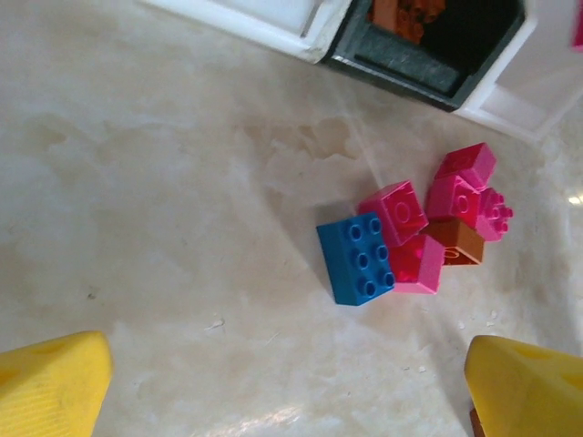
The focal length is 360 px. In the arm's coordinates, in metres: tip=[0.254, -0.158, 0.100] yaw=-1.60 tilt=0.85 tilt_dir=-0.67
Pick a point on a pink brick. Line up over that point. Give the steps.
Pink brick: at (415, 261)
Spot straight below the gripper: (183, 325)
Error right in the image ≈ 0.125 m
Error up in the image ≈ 0.034 m
Image right, in the arm's axes = (cos(yaw), sin(yaw)) = (cos(-1.60), sin(-1.60)) = (-0.029, -1.000)
Image up, in the arm's axes = (-sin(yaw), cos(yaw)) = (1.000, -0.029)
Move = error right * image right + error up * image up = 0.125 * (-0.029, -1.000) + 0.034 * (1.000, -0.029) = (0.030, -0.126) m
Target = tip + move = (0.254, -0.158) + (0.030, -0.126) = (0.284, -0.284) m
Length of the move = sqrt(0.030^2 + (-0.126)^2) = 0.130 m
Lined up already (within 0.02 m)? 0.130 >= 0.02, so no
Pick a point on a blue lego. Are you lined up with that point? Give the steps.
Blue lego: at (355, 250)
Spot straight below the gripper: (183, 325)
Error right in the image ≈ 0.086 m
Error up in the image ≈ 0.039 m
Image right, in the arm's axes = (cos(yaw), sin(yaw)) = (cos(-1.60), sin(-1.60)) = (-0.029, -1.000)
Image up, in the arm's axes = (-sin(yaw), cos(yaw)) = (1.000, -0.029)
Move = error right * image right + error up * image up = 0.086 * (-0.029, -1.000) + 0.039 * (1.000, -0.029) = (0.037, -0.087) m
Target = tip + move = (0.254, -0.158) + (0.037, -0.087) = (0.291, -0.245) m
Length of the move = sqrt(0.037^2 + (-0.087)^2) = 0.095 m
Lined up (within 0.02 m)? 0.095 >= 0.02, so no
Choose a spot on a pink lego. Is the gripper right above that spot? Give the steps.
Pink lego: at (395, 205)
Spot straight below the gripper: (183, 325)
Error right in the image ≈ 0.118 m
Error up in the image ≈ 0.068 m
Image right, in the arm's axes = (cos(yaw), sin(yaw)) = (cos(-1.60), sin(-1.60)) = (-0.029, -1.000)
Image up, in the arm's axes = (-sin(yaw), cos(yaw)) = (1.000, -0.029)
Move = error right * image right + error up * image up = 0.118 * (-0.029, -1.000) + 0.068 * (1.000, -0.029) = (0.065, -0.120) m
Target = tip + move = (0.254, -0.158) + (0.065, -0.120) = (0.319, -0.278) m
Length of the move = sqrt(0.065^2 + (-0.120)^2) = 0.136 m
Lined up (within 0.02 m)? 0.136 >= 0.02, so no
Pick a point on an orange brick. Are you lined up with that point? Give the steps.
Orange brick: at (462, 241)
Spot straight below the gripper: (183, 325)
Error right in the image ≈ 0.169 m
Error up in the image ≈ 0.049 m
Image right, in the arm's axes = (cos(yaw), sin(yaw)) = (cos(-1.60), sin(-1.60)) = (-0.029, -1.000)
Image up, in the arm's axes = (-sin(yaw), cos(yaw)) = (1.000, -0.029)
Move = error right * image right + error up * image up = 0.169 * (-0.029, -1.000) + 0.049 * (1.000, -0.029) = (0.044, -0.170) m
Target = tip + move = (0.254, -0.158) + (0.044, -0.170) = (0.298, -0.328) m
Length of the move = sqrt(0.044^2 + (-0.170)^2) = 0.176 m
Lined up (within 0.02 m)? 0.176 >= 0.02, so no
